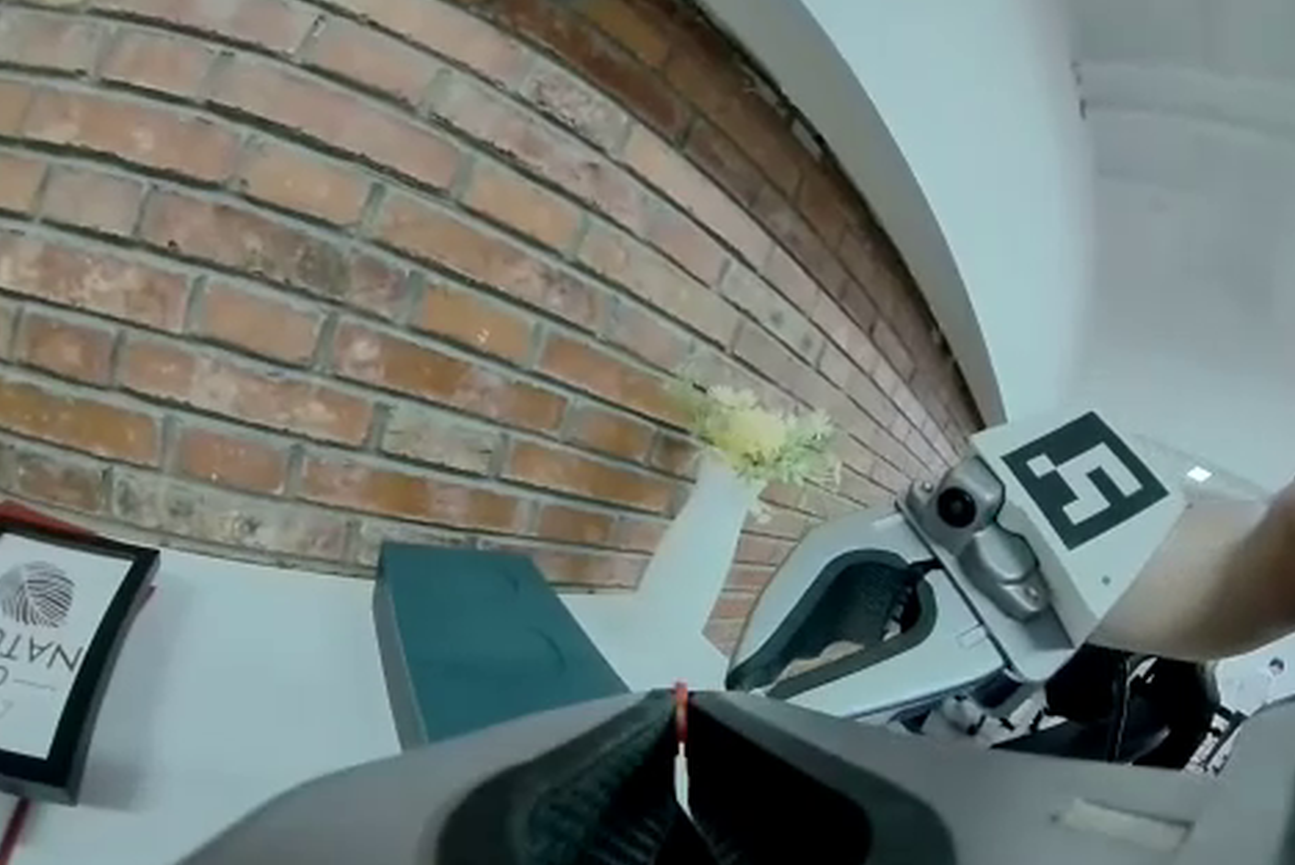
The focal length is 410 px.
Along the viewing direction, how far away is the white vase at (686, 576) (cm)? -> 46.6 centimeters.
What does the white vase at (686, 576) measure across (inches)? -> It measures about 3.2 inches.
